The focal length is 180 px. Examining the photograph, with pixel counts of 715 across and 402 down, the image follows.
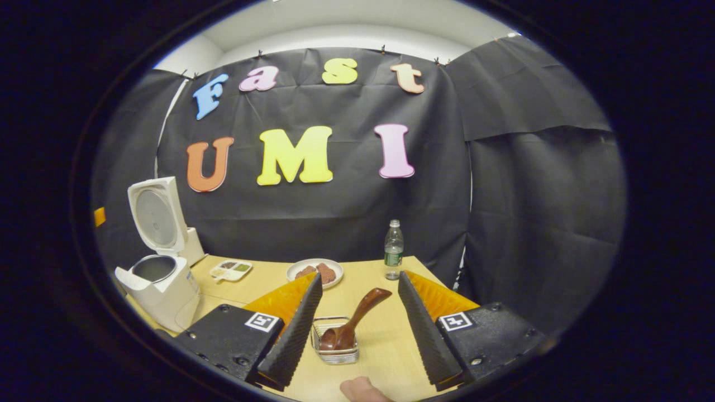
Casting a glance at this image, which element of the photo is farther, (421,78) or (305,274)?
(421,78)

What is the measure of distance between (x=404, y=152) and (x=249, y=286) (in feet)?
2.921

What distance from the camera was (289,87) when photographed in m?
0.690

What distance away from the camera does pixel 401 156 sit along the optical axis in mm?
786

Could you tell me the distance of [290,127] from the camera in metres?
0.725

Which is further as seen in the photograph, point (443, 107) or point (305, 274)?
point (443, 107)

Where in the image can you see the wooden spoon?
[353, 324]

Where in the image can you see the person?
(360, 388)

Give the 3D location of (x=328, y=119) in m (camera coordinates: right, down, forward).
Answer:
(-0.149, -0.456, 0.752)

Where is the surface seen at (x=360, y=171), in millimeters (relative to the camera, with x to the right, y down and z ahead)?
(0, -165, 780)

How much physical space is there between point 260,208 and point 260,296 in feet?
1.484

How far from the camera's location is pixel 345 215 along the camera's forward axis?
783 millimetres

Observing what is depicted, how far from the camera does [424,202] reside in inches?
32.98

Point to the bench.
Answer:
[385,352]

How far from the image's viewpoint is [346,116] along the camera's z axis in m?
0.761

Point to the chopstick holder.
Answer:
(343, 358)

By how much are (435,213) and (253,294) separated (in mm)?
878

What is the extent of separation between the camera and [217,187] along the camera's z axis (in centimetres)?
65.5

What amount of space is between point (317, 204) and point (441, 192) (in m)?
0.607

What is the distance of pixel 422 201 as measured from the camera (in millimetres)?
835
